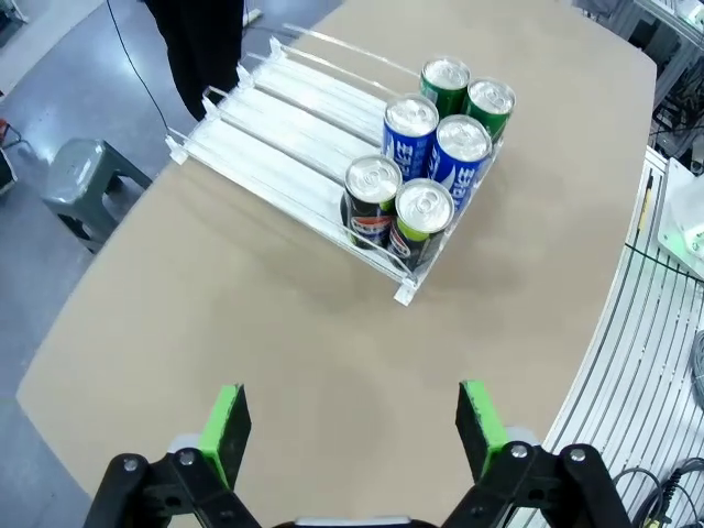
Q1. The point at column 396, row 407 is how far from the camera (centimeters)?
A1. ~40 cm.

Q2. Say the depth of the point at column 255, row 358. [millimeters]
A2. ~422 mm.

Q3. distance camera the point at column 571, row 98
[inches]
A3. ~21 in.

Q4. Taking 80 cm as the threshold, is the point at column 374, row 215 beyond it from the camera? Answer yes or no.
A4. No.

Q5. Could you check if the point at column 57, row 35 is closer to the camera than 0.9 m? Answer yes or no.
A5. No.

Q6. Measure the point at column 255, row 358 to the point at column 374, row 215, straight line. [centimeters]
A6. ~20 cm.

